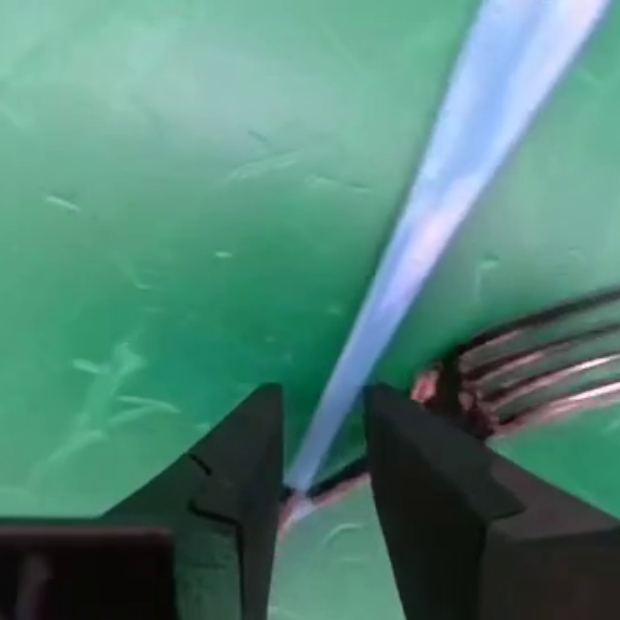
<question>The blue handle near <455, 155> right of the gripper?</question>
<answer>Yes.</answer>
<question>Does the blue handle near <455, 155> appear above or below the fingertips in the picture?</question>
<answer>Above.</answer>
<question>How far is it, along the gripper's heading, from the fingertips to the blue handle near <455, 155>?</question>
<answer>18 millimeters.</answer>
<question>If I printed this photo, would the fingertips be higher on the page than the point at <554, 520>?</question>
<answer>Yes.</answer>
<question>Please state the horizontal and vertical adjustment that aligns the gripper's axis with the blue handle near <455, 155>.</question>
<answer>Right by 26 millimeters, up by 46 millimeters.</answer>
